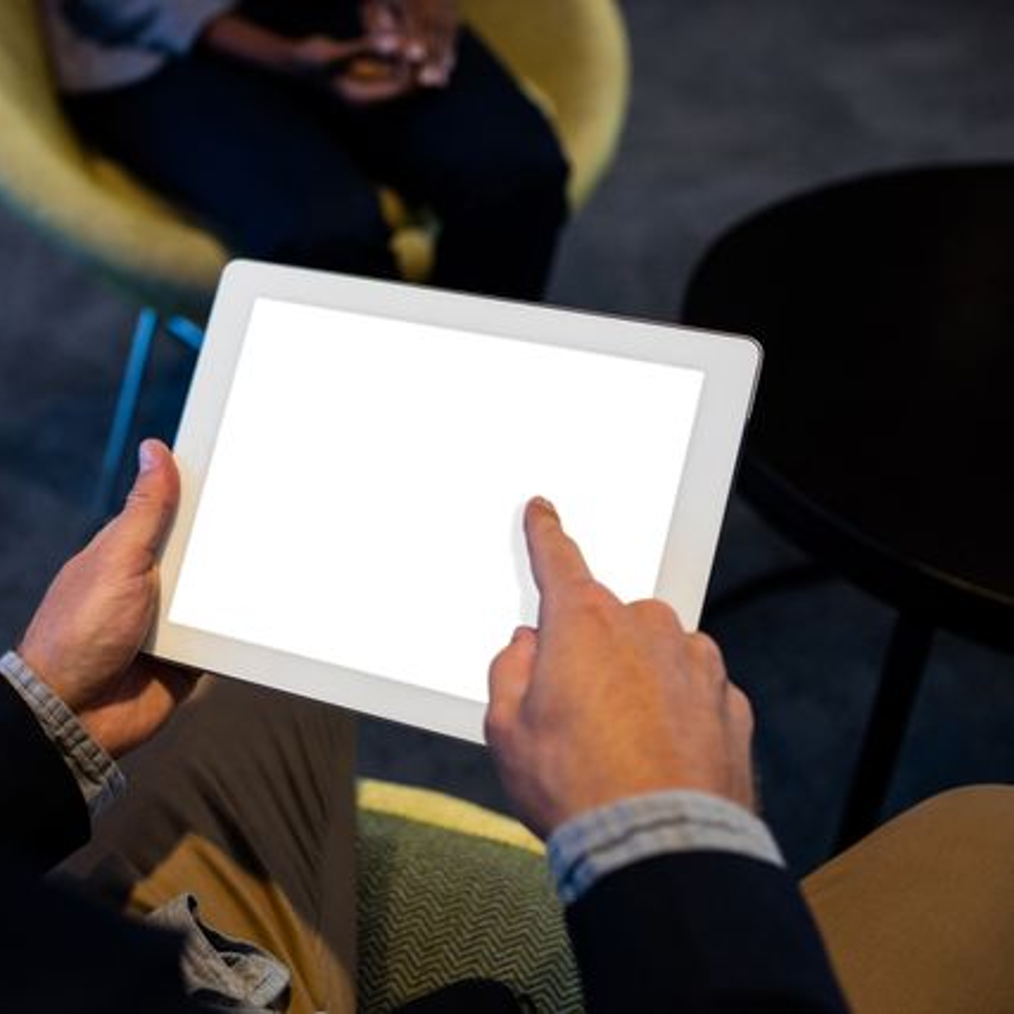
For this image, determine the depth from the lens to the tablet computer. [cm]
Somewhere near 101 cm.
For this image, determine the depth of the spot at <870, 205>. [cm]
Somewhere near 145 cm.
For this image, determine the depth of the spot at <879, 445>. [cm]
Somewhere near 125 cm.
